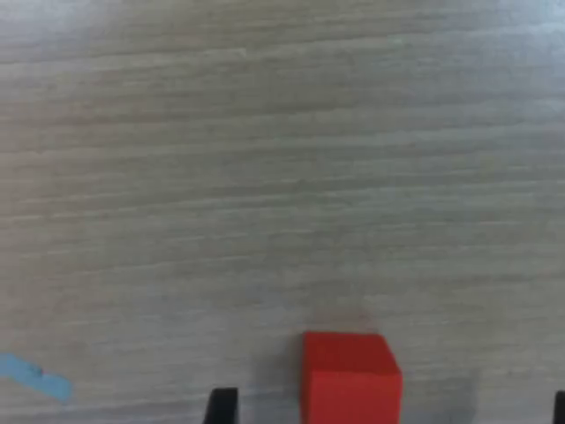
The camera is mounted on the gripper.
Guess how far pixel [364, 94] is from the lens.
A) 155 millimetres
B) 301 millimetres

A)

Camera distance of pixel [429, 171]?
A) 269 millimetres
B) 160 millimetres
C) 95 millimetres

B)

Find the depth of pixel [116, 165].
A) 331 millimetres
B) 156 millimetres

B)

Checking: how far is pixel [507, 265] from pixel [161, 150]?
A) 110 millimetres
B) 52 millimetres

A)

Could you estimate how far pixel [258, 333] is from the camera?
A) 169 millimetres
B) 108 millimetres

A)

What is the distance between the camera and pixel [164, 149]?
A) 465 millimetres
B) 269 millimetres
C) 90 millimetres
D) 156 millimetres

D)

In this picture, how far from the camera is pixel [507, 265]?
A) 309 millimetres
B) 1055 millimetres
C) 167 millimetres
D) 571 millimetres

C)

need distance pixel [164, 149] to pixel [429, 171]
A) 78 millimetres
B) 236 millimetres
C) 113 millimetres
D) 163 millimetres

A)

